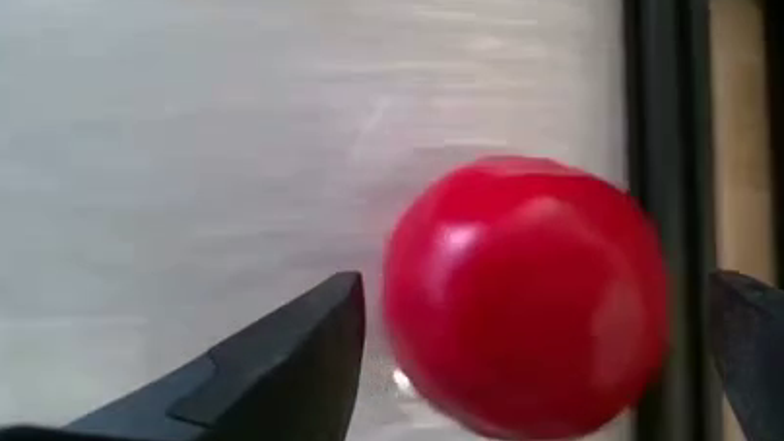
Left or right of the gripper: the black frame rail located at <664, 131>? right
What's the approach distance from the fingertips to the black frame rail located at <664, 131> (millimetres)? 91 millimetres
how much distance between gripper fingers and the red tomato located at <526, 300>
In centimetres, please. 2.2 centimetres
